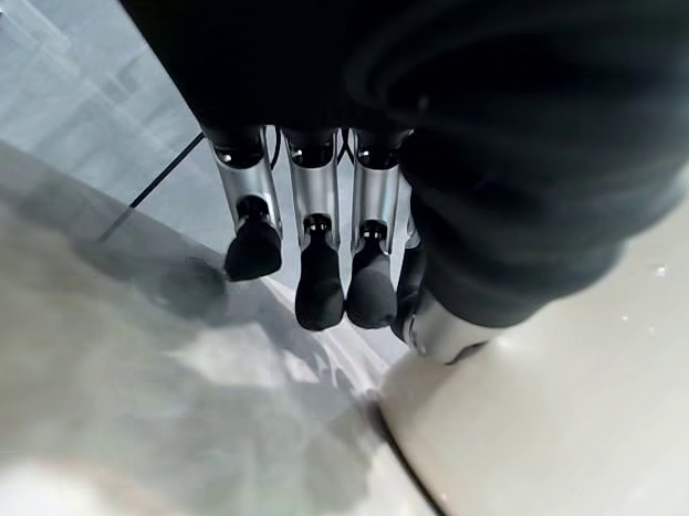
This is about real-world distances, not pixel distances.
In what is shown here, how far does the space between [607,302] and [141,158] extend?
2.142 feet

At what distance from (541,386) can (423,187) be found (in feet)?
0.30

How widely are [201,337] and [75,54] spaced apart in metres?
0.66

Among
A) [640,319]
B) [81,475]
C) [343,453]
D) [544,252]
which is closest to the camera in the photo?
[81,475]

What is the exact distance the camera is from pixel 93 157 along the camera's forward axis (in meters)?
0.57

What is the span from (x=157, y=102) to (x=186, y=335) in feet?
2.06

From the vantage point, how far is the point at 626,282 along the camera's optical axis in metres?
0.13

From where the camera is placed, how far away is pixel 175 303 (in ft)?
0.27

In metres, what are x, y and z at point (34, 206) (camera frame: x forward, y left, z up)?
(0.073, 0.063, 0.010)

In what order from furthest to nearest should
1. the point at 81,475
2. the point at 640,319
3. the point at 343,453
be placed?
1. the point at 640,319
2. the point at 343,453
3. the point at 81,475

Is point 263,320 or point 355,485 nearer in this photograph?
point 355,485

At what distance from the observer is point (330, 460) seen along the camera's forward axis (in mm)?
81

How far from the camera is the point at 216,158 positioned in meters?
0.13

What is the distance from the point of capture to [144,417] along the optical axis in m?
0.05

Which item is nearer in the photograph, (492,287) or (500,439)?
(492,287)

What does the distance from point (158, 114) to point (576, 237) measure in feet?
2.17

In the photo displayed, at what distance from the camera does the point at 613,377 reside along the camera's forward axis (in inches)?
4.57

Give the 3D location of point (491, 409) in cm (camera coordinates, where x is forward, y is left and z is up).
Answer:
(11.5, -5.1, -5.2)

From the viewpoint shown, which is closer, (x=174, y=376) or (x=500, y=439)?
(x=174, y=376)

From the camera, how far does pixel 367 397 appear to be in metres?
0.14

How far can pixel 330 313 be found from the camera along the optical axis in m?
0.11

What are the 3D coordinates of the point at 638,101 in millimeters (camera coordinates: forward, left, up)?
(46, -39, 21)
